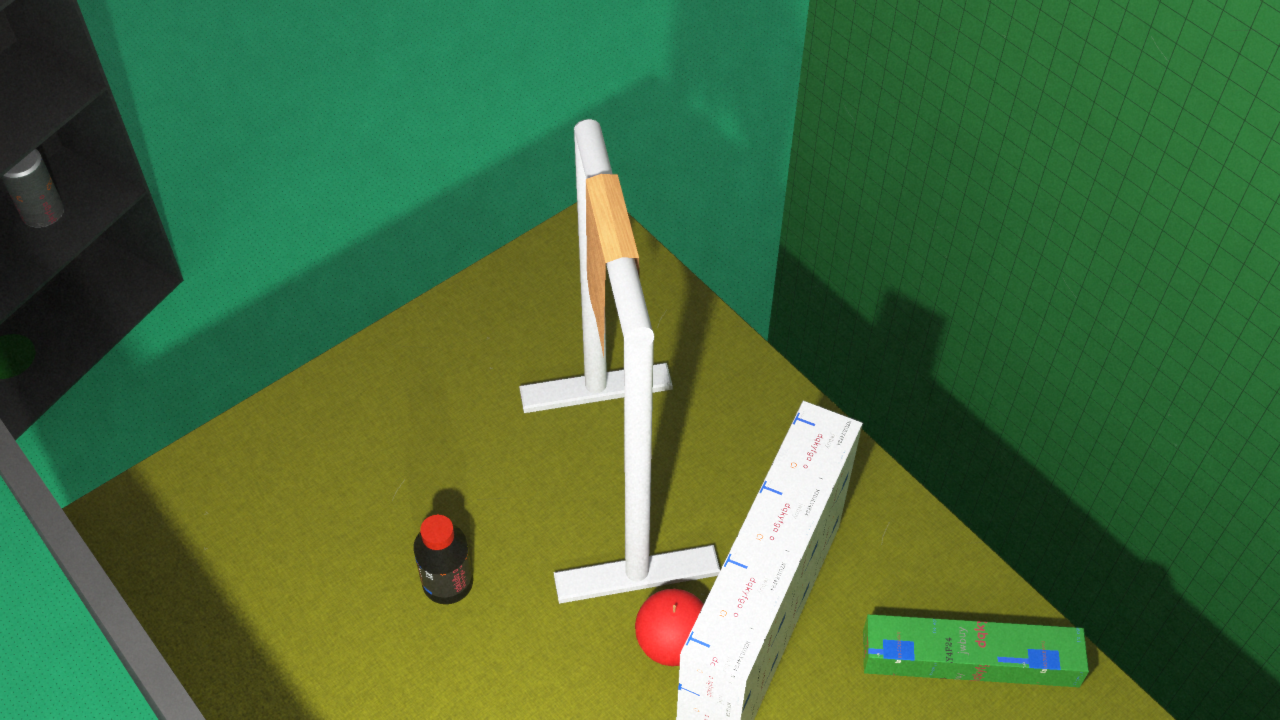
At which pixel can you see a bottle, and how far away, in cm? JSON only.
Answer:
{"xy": [443, 560], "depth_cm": 138.9}

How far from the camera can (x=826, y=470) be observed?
1318 millimetres

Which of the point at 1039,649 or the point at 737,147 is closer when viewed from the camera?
the point at 1039,649

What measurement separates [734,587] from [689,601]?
14.2cm

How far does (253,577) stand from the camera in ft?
4.810

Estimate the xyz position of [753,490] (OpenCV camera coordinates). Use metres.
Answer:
(0.116, 0.133, 1.527)

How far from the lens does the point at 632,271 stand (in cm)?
117.7

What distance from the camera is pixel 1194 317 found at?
1.581 meters

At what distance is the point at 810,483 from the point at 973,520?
36.56 inches

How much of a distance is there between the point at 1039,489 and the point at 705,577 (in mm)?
702

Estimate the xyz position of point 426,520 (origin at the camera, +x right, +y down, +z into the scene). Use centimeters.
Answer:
(-19.8, 14.9, 138.6)

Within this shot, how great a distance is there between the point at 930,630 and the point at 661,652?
0.830 ft

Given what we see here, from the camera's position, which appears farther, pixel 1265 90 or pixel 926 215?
pixel 926 215

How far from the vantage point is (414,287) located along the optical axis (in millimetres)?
2584

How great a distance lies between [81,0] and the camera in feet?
9.894

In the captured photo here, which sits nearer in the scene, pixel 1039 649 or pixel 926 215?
pixel 1039 649

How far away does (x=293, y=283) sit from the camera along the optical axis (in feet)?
8.490

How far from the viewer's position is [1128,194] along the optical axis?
5.128 ft
